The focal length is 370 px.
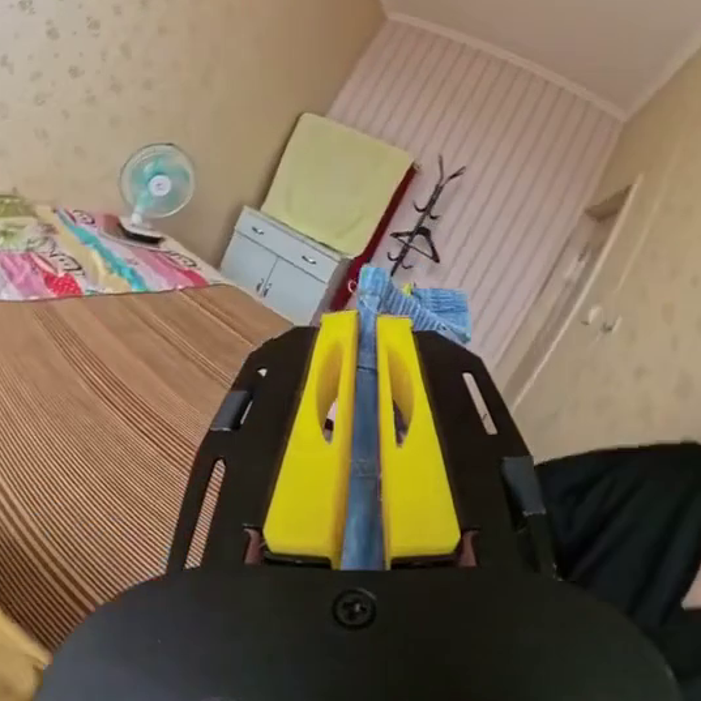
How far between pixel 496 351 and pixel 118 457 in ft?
11.034

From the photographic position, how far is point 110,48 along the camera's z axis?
125.7 cm

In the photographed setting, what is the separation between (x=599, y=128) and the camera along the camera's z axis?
2731mm

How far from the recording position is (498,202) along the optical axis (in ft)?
10.295

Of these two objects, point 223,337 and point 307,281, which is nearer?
point 223,337

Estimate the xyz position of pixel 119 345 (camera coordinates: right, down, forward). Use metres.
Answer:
(-0.668, -0.006, 0.955)

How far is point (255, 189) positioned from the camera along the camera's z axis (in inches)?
125.32

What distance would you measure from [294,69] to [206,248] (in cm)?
174.0

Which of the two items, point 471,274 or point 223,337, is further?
point 471,274

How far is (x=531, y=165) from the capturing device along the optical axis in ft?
9.818

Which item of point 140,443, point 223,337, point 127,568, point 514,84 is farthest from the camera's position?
point 514,84

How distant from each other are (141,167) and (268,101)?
4.893 feet

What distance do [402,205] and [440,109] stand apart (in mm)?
1093

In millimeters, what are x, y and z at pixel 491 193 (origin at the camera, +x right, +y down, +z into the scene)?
(1330, -1475, 3135)

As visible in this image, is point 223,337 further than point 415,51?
No

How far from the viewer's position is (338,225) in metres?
3.158

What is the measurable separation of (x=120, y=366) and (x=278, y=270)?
2349mm

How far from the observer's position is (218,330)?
1371mm

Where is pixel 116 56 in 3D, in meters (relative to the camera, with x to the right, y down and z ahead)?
(-1.268, -1.495, 1.323)

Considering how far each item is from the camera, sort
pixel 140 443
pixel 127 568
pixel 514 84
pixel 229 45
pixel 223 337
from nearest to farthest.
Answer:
pixel 127 568, pixel 140 443, pixel 223 337, pixel 229 45, pixel 514 84

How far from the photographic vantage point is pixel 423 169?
3231 millimetres

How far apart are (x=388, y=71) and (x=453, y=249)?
2.036m

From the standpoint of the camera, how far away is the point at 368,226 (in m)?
3.108
